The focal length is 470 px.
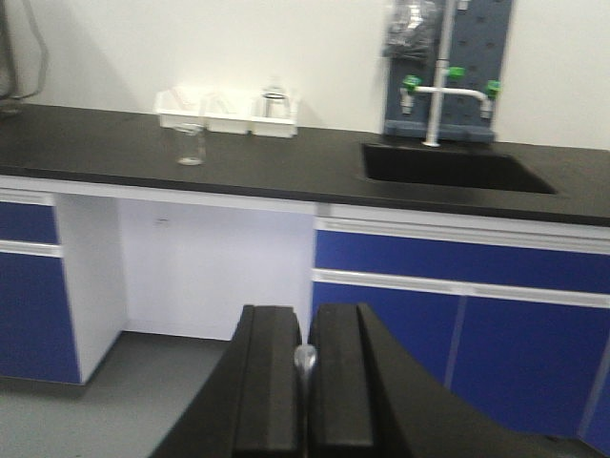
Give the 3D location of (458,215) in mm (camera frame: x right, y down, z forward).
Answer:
(365, 2, 1111)

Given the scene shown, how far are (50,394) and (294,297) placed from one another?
82.1cm

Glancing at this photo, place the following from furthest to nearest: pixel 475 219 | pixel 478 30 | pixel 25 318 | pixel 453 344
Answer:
pixel 478 30
pixel 25 318
pixel 453 344
pixel 475 219

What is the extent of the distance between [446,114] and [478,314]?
794mm

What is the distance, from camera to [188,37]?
170.1 cm

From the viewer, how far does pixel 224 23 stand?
1675 millimetres

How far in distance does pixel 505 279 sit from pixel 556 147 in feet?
2.684

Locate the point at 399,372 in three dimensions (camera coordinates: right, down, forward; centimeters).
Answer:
(1.8, 2.9, 8.7)

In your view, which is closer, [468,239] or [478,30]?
[468,239]

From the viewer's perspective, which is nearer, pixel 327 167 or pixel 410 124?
pixel 327 167

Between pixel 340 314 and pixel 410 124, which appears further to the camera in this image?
pixel 410 124

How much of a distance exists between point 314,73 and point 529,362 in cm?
116.3

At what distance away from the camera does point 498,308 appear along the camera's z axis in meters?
1.197

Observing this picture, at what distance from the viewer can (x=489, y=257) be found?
1.152m

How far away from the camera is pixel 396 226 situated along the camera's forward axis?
1141 mm

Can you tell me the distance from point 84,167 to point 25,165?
135 mm

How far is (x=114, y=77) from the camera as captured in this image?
1776 millimetres

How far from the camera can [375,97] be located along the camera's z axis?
174.6 cm

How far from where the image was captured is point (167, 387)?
1.523 meters

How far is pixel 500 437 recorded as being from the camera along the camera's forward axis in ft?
0.229

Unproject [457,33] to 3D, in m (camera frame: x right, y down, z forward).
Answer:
(0.529, -0.620, 1.626)

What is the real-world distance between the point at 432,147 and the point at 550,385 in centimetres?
79.7

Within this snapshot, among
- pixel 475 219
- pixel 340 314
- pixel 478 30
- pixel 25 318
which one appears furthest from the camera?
pixel 478 30
